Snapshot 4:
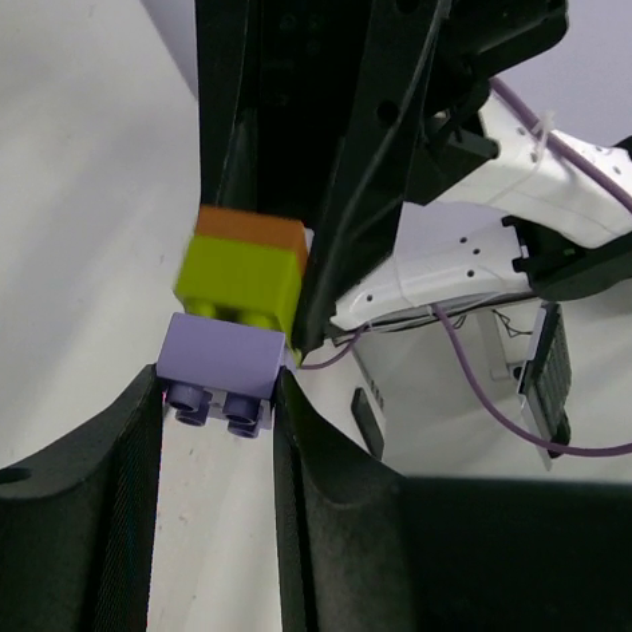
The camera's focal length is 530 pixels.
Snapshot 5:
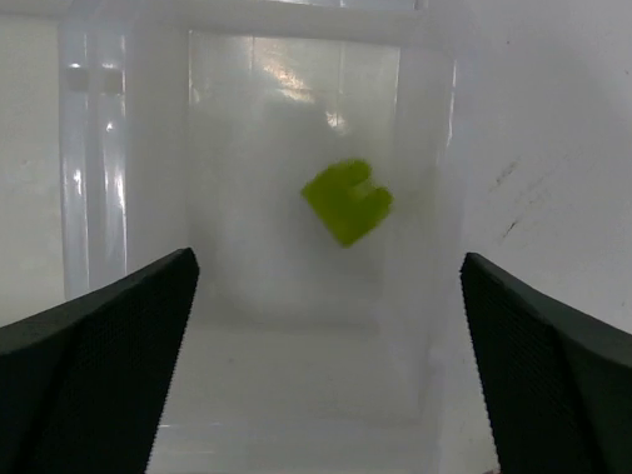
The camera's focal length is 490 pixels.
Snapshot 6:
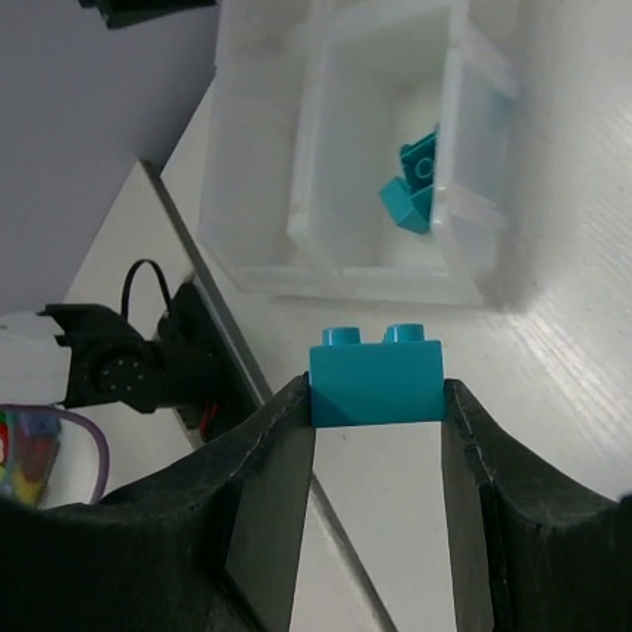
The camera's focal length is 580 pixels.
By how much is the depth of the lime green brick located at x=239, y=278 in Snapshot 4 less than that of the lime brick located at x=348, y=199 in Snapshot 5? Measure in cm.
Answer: 9.0 cm
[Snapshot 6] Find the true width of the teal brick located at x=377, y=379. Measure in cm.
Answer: ~1.9 cm
